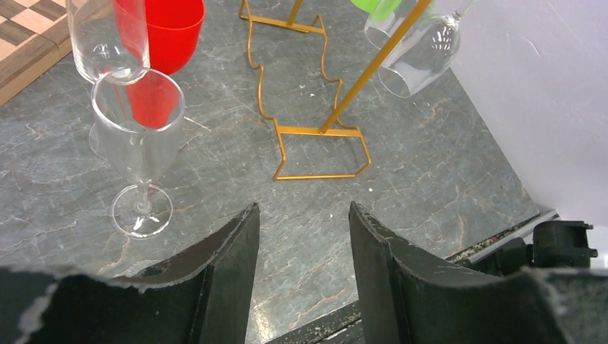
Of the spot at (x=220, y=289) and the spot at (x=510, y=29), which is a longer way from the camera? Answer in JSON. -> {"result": "spot at (x=510, y=29)"}
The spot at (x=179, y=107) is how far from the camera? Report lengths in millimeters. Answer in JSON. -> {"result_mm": 211}
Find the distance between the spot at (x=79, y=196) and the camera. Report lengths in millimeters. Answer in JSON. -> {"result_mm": 343}
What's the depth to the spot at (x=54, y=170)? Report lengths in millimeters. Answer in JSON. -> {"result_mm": 343}
